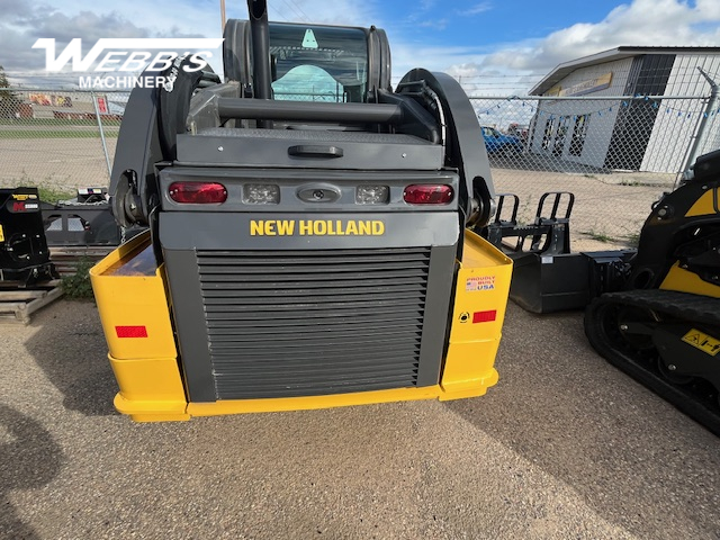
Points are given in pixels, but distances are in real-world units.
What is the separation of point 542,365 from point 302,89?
9.95ft

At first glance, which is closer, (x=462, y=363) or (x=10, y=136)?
(x=462, y=363)

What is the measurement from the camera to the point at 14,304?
356 cm

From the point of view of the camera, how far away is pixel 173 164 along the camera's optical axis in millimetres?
1805

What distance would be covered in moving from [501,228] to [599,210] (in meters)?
6.48

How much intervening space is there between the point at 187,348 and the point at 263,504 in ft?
2.78

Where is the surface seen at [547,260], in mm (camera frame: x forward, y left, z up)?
(3801, -1704, 87)

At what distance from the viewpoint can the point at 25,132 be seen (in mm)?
12945

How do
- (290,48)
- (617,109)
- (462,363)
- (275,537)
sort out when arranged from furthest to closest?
(617,109) > (290,48) > (462,363) > (275,537)

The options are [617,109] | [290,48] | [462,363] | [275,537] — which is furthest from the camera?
[617,109]

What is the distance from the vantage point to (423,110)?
2502 millimetres

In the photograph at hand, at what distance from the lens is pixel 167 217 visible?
1.76 m

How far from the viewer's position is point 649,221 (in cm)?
329

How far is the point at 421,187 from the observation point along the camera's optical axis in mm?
1930

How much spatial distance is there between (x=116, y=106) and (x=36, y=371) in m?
6.16

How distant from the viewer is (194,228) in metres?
1.75

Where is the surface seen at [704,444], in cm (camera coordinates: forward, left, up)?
(246, -203, -103)

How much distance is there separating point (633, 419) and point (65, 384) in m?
3.74

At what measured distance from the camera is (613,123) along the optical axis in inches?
609

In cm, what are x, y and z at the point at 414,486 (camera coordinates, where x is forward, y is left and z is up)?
(215, -28, -111)

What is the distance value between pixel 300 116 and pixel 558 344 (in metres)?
2.77

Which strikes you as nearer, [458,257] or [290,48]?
[458,257]
